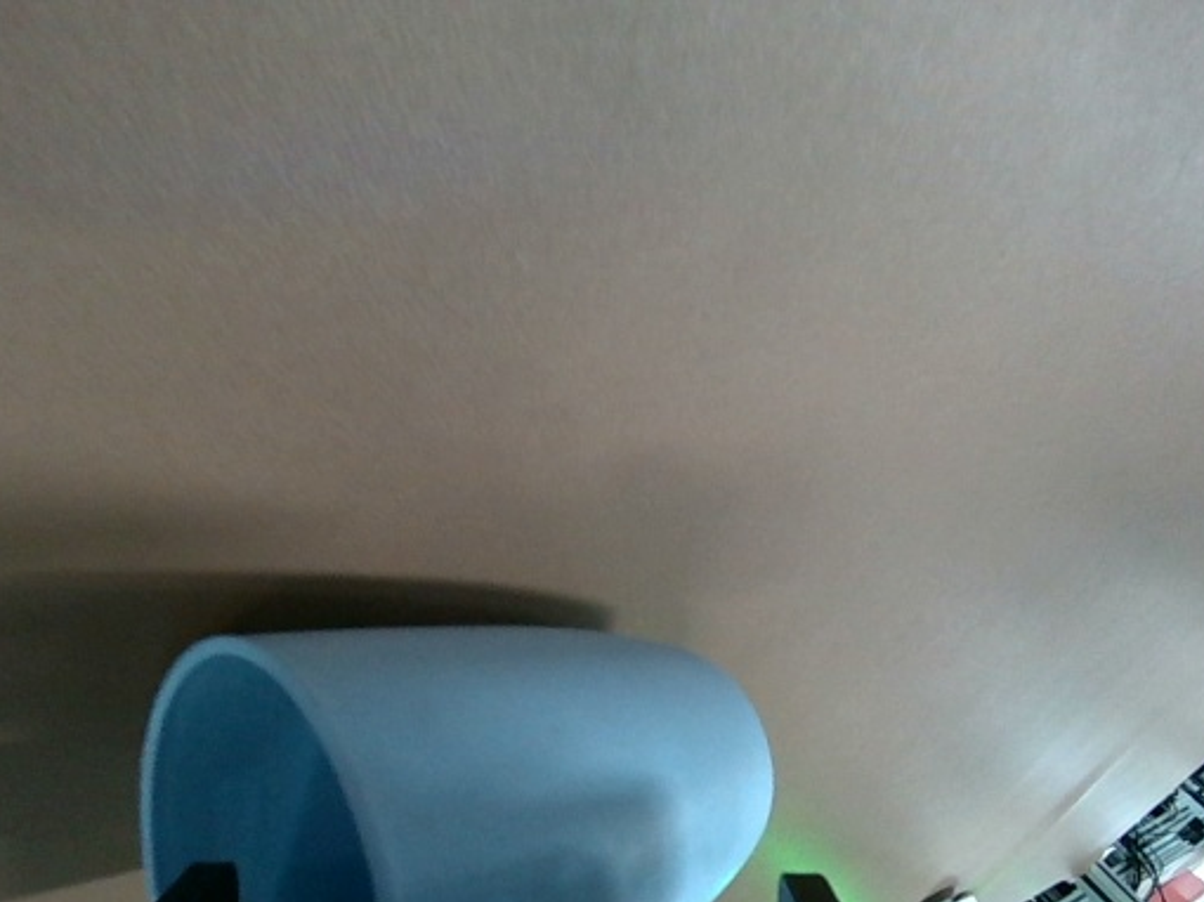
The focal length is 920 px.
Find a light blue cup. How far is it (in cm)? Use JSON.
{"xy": [473, 825], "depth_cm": 12.3}
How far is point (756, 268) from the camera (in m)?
0.16
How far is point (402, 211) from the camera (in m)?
0.12
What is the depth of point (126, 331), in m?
0.11
